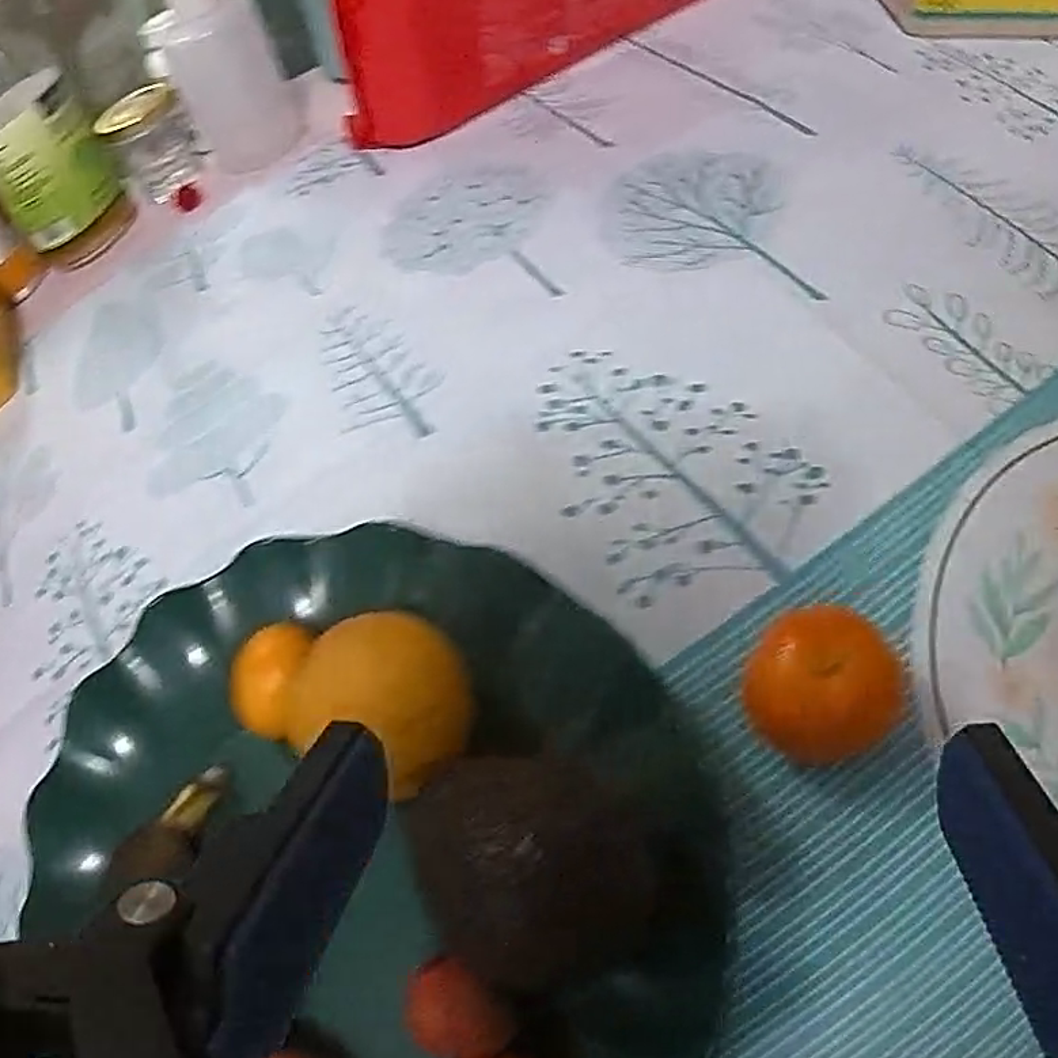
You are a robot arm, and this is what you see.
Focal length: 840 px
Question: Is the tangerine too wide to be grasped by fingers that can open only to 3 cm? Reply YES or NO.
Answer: YES

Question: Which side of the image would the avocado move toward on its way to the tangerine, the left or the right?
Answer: right

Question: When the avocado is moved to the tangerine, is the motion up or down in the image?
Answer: up

